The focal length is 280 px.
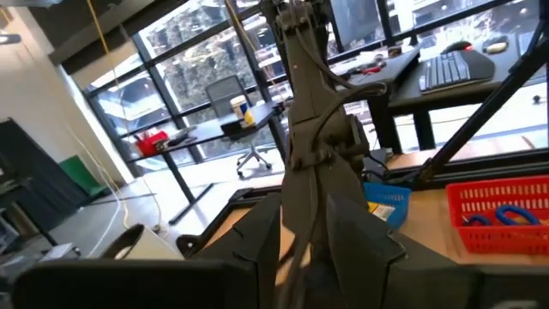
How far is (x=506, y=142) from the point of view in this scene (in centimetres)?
60.0

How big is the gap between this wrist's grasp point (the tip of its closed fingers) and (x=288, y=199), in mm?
116

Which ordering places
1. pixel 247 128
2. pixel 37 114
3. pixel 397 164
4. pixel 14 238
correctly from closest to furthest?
pixel 397 164, pixel 247 128, pixel 14 238, pixel 37 114

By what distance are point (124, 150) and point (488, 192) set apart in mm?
4788

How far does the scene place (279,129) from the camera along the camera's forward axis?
2.385m

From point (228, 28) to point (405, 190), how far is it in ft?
10.863

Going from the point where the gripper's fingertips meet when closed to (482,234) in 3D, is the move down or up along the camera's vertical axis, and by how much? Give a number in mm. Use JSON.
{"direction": "down", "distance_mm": 88}

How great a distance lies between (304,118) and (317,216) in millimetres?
125

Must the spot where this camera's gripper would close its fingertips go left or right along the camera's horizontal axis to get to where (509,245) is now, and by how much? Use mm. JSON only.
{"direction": "right", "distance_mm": 306}

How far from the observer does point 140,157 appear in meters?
2.634

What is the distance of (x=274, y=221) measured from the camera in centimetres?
8.0

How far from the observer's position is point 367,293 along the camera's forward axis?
0.069 meters

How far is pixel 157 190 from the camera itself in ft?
12.607

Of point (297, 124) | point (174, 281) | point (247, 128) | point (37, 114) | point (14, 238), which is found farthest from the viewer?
point (37, 114)

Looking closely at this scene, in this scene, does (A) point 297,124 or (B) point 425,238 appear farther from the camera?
(B) point 425,238

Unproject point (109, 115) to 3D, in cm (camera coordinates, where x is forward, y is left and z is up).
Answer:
(420.3, 255.8, 63.8)

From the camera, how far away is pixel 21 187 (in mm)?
2651

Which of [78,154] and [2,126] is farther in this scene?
[78,154]

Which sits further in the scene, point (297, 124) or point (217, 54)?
point (217, 54)

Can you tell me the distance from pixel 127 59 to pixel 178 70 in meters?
0.715

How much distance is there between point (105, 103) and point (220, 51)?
2.054 m

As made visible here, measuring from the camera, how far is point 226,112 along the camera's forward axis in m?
3.422

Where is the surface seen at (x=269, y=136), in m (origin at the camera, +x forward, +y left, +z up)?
(3.374, 0.089, 0.247)

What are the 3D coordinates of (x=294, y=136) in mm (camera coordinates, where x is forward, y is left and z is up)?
(301, -19, 22)

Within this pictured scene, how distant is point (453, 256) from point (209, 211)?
2560 millimetres

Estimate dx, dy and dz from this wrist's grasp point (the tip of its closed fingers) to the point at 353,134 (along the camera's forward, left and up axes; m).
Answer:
(0.173, -0.068, 0.042)

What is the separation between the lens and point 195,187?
340.6 centimetres
